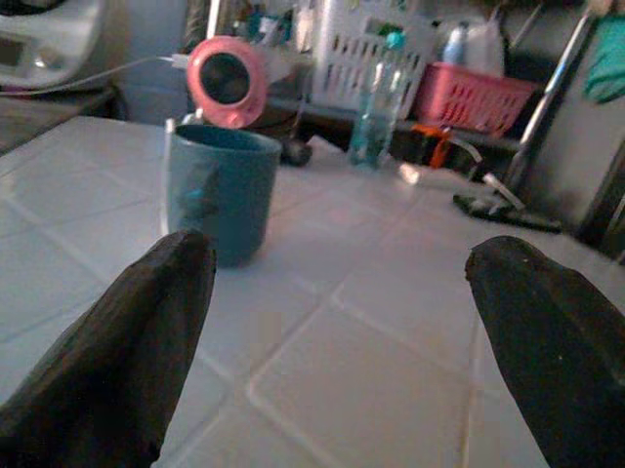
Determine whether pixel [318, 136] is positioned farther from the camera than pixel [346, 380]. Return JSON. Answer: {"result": true}
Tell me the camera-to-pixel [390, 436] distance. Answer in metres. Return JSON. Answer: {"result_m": 0.173}
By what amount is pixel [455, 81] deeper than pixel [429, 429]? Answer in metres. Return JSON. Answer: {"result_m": 0.567}
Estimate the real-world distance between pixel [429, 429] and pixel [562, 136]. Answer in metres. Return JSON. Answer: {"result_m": 0.844}
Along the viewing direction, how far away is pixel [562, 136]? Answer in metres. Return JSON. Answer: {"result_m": 0.821}
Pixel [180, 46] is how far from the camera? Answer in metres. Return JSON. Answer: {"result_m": 0.814}
